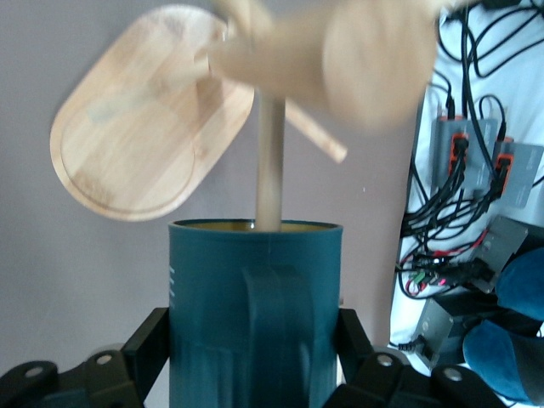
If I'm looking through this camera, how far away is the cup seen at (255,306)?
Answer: approximately 9.9 cm
